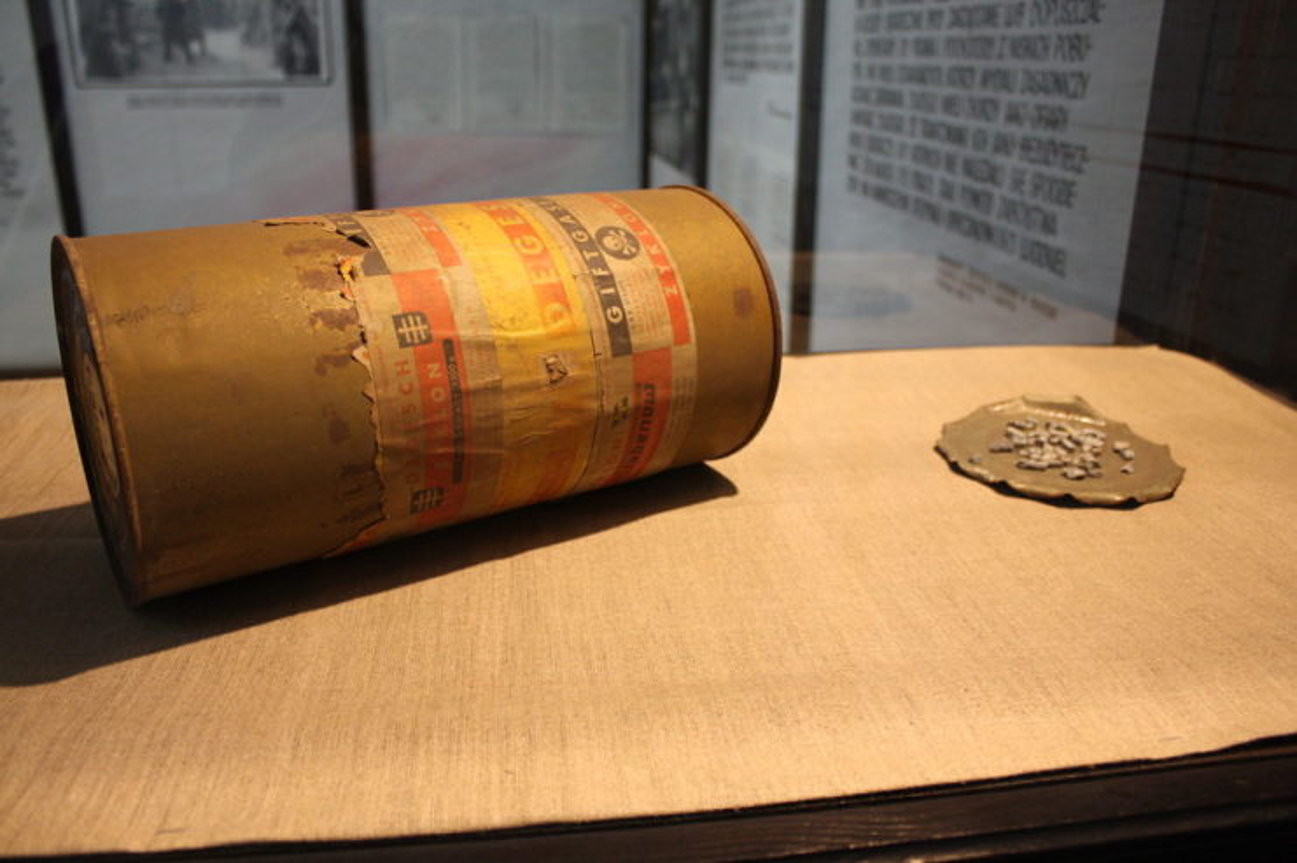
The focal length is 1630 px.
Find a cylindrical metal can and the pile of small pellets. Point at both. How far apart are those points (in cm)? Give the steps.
Cylindrical metal can: pixel (399, 371), depth ≈ 68.4 cm
Pile of small pellets: pixel (1059, 449), depth ≈ 88.5 cm
Difference across the image ≈ 33.0 cm
Depth difference = 88.5 - 68.4 = 20.1 cm
Straight-line distance = √(difference across the image² + depth difference²) = √(33.0² + 20.1²) = 38.6 cm
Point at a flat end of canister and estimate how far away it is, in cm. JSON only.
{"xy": [95, 415], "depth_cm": 66.9}
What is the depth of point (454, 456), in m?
0.710
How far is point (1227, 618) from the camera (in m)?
0.718
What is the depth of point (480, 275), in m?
0.714
